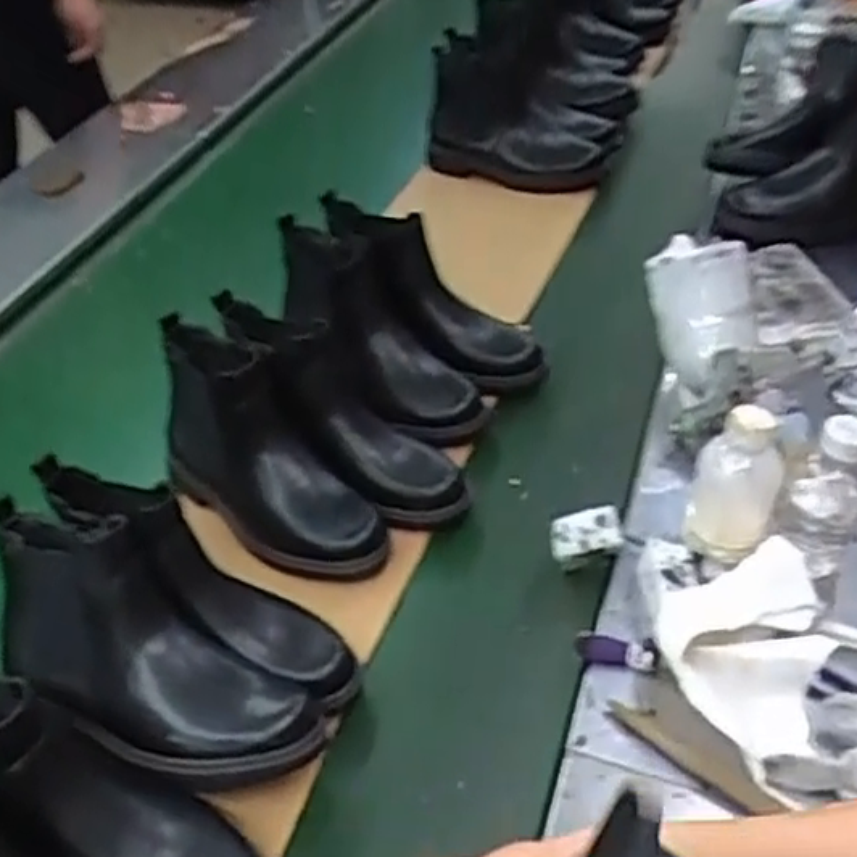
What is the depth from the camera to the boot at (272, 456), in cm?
85.8
